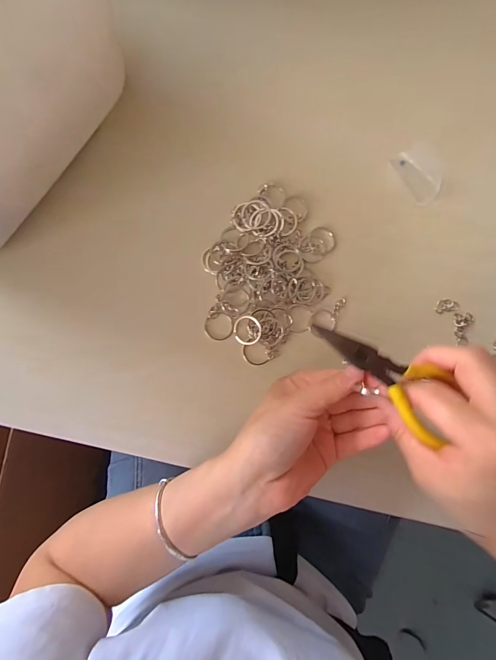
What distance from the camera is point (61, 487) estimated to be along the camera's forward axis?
59.2 cm

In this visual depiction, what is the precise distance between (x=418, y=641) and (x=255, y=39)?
4.693 ft

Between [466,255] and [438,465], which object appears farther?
[466,255]

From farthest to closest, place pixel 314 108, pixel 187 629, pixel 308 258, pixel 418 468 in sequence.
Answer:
pixel 314 108 > pixel 308 258 > pixel 187 629 > pixel 418 468

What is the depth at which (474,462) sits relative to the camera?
180 millimetres

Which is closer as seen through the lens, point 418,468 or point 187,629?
point 418,468

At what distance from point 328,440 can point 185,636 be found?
15.8 centimetres

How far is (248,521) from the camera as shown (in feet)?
0.78

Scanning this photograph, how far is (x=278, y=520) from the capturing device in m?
0.43

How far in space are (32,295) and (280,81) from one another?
1.090ft

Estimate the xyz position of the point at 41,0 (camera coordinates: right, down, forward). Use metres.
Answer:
(-0.109, -0.174, 0.189)

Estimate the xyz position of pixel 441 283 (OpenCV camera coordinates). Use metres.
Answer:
(0.171, -0.041, 0.318)

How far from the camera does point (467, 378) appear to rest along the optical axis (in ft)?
0.65

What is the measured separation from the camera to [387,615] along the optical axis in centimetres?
106.2

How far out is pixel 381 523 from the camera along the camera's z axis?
0.50 meters

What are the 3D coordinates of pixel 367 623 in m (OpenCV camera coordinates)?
(0.356, 0.876, 1.067)

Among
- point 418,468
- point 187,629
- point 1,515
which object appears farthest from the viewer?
point 1,515

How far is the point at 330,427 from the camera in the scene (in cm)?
27.1

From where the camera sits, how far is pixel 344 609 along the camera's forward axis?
414 millimetres

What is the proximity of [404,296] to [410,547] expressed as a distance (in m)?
1.09

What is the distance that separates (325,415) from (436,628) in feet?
3.81

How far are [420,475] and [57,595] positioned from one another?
0.863 ft
